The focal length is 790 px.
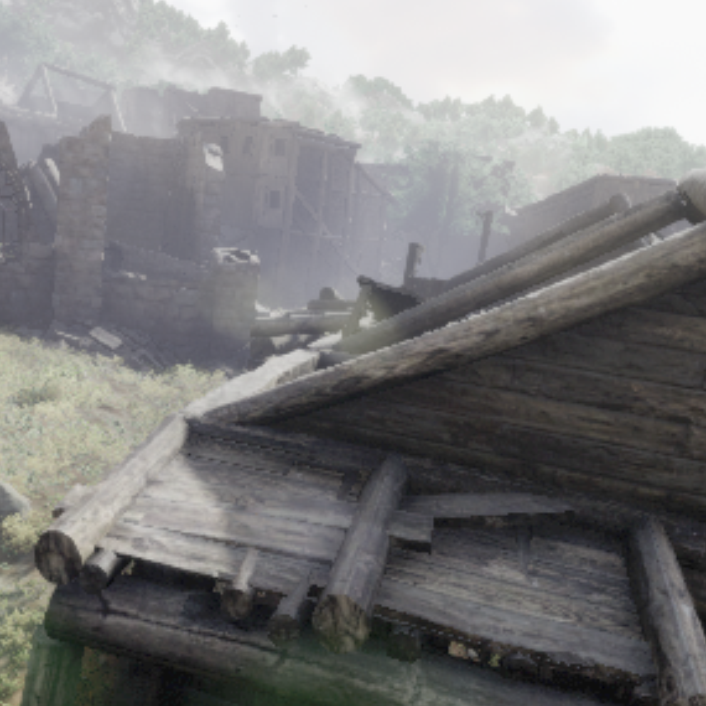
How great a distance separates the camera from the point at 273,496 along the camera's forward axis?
6.81m

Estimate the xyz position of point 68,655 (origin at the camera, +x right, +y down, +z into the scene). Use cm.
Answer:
(-225, 238, 589)

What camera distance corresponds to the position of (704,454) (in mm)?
6996

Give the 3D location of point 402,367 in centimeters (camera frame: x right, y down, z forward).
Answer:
(42, 15, 724)

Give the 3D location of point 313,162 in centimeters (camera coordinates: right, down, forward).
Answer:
(-263, -1147, 4900)

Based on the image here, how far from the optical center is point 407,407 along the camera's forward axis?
7460mm

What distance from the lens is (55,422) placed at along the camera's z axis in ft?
51.1

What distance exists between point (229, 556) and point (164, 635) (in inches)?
30.2

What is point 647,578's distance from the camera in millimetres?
6220

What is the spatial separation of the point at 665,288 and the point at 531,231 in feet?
179

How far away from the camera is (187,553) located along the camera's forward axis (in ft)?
19.5

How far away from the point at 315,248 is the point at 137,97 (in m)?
31.7

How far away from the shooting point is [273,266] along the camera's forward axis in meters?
48.4

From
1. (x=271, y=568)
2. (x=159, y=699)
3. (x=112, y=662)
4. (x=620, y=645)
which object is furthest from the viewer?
(x=112, y=662)

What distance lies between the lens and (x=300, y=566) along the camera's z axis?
600 centimetres

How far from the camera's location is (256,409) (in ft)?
25.3

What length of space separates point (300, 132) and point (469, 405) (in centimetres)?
3986

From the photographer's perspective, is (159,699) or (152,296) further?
(152,296)

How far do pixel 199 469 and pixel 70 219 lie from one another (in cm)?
1709

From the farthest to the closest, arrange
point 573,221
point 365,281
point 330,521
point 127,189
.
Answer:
point 127,189 > point 573,221 > point 365,281 > point 330,521

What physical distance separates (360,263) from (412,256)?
24779mm

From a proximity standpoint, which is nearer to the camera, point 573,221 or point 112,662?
point 112,662

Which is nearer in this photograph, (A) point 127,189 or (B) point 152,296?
(B) point 152,296
